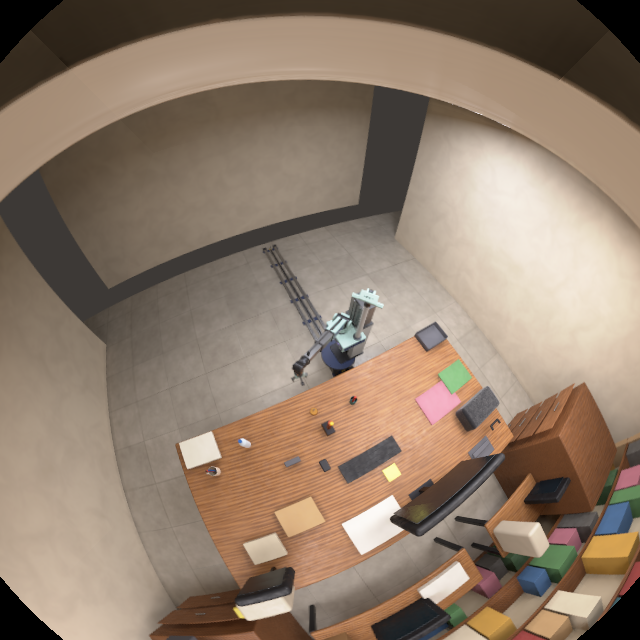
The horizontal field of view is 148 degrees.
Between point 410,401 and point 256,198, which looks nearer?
point 410,401

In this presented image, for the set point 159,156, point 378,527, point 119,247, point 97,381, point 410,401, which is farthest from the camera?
point 119,247

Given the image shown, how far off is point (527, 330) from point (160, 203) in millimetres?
6301

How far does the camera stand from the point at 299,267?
13.956 ft

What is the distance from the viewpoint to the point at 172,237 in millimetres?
4022

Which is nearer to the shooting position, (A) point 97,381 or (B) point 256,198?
(A) point 97,381

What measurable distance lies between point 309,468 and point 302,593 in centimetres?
183.0

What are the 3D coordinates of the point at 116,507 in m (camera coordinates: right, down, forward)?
(-2.483, 2.287, 1.635)

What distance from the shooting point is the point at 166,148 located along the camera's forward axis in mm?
2719

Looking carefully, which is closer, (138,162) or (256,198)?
(138,162)

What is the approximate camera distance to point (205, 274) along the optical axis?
4113 millimetres

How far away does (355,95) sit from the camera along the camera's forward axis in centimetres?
330.1

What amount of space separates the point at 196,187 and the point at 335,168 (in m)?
2.850

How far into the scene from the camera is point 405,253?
4.631m

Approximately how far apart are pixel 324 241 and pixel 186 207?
2.753 m

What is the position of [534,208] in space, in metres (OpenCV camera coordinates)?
(2.662, -1.384, 2.020)

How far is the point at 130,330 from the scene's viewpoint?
3368 mm

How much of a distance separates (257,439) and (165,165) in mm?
4205

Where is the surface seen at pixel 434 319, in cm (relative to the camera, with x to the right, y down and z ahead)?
(186.2, -0.8, 372.6)

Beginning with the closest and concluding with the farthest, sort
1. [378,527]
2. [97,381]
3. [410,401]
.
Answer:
[378,527]
[410,401]
[97,381]

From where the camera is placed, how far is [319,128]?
144.84 inches

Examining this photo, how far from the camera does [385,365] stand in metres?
2.415

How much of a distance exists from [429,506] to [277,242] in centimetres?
468.5
